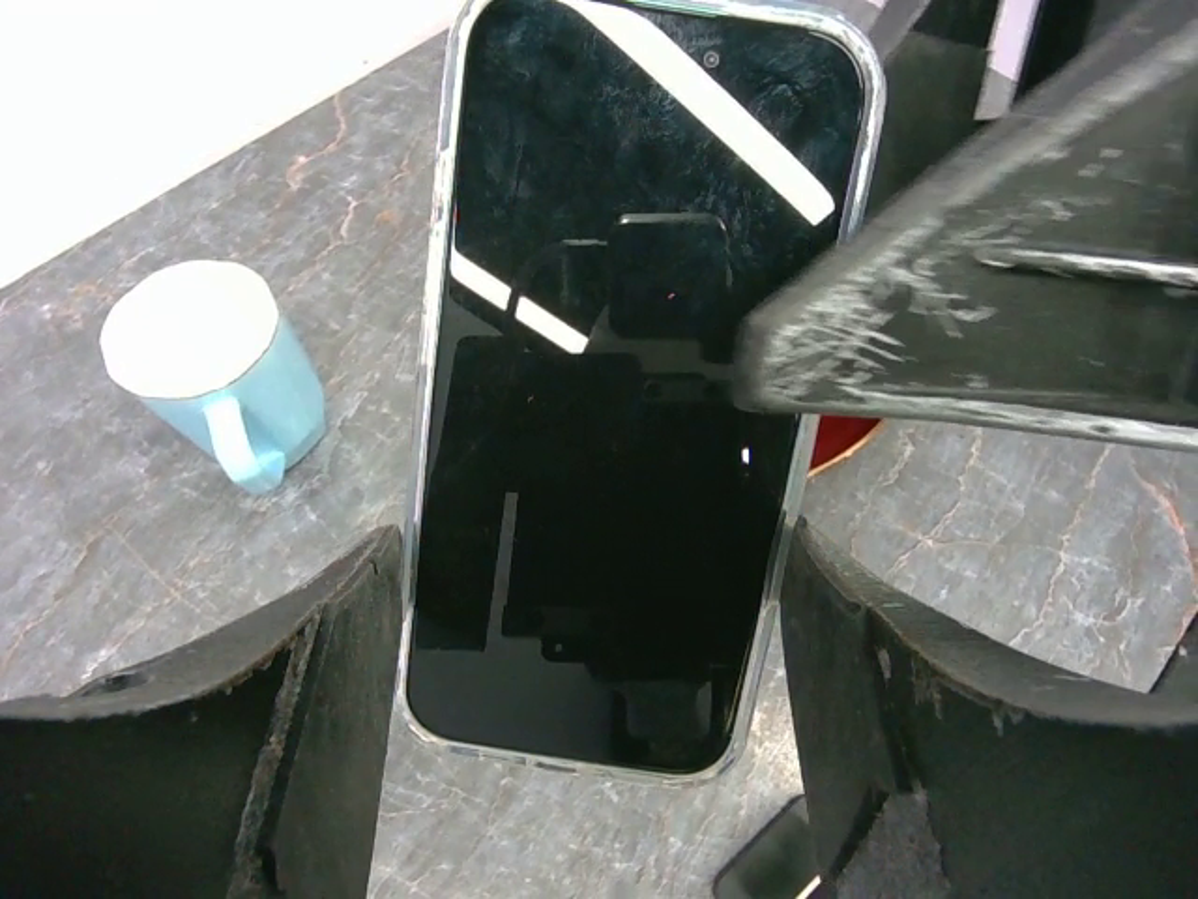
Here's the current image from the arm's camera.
(1) Estimate the light blue mug's real width, not how big it looks in the image. Tell me briefly.
Solution: 0.079 meters or so.
(2) Give the 3D distance separating the red plate at x=843, y=435 and the phone at x=646, y=163. Tell me briefly.
Solution: Straight line: 0.347 meters.
